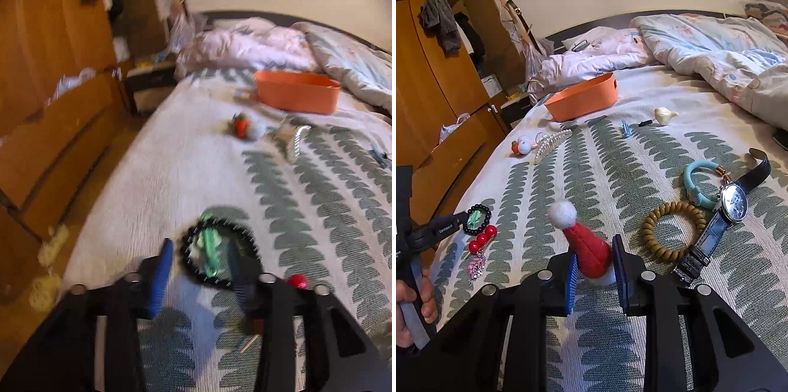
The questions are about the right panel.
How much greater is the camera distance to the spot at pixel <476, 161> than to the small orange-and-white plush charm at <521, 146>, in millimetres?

Roughly 662 mm farther from the camera.

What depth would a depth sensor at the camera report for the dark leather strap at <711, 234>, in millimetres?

Close to 128 mm.

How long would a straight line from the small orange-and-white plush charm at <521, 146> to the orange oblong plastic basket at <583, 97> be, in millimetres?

I'd say 187 mm.

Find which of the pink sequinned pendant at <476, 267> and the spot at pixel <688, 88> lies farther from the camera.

The spot at pixel <688, 88>.

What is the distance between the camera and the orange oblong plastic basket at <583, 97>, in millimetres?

The orange oblong plastic basket at <583, 97> sits about 404 mm away.

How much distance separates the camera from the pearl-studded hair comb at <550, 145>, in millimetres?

370 mm.

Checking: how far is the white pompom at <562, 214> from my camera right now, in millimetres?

89 mm, roughly.

